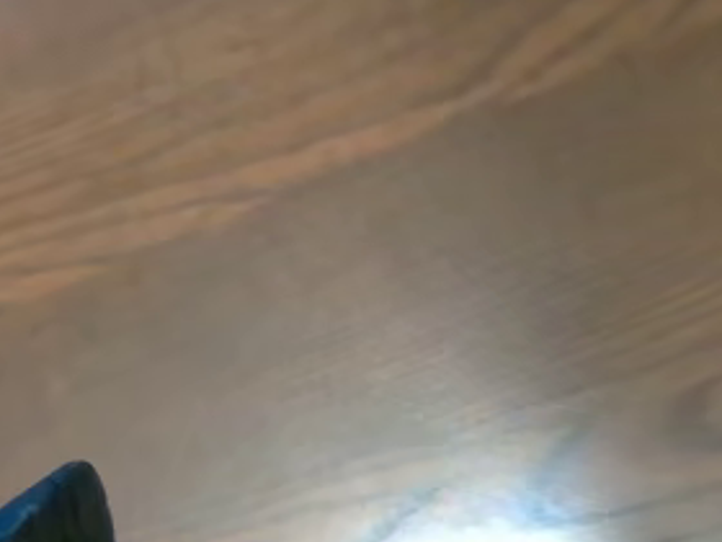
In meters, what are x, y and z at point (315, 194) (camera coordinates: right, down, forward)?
(-0.025, -0.044, 0.478)

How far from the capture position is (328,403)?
0.48 metres

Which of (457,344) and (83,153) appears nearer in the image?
(457,344)

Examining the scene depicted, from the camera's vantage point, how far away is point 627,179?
444 mm

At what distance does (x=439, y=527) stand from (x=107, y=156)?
0.935 ft

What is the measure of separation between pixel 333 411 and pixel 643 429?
0.555ft

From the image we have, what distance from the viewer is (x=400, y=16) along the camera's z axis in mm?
467

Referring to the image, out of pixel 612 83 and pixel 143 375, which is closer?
pixel 612 83

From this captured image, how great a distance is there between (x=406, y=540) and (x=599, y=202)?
0.21m

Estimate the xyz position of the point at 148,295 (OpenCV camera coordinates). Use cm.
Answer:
(-12.1, 1.3, 49.8)

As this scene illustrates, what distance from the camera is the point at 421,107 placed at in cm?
46.6

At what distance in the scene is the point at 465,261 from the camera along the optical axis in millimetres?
462

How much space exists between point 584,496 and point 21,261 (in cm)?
34.9

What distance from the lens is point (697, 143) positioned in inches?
17.20

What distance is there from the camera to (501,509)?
0.46m

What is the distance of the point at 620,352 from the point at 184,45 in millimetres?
304

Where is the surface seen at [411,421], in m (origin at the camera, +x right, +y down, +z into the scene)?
(0.029, 0.082, 0.469)

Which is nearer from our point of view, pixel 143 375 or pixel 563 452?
pixel 563 452

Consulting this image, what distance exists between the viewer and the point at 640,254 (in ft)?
1.46

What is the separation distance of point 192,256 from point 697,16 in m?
0.32

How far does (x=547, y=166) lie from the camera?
45.3 centimetres
